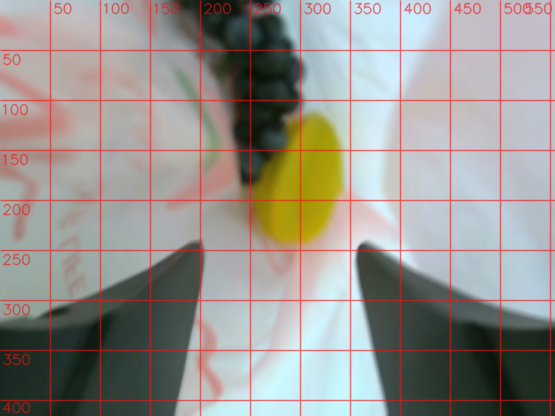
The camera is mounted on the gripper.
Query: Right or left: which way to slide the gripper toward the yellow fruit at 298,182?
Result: right
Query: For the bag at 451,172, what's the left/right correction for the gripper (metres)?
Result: 0.222 m to the right
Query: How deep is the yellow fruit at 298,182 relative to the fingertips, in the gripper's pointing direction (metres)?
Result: 0.077 m
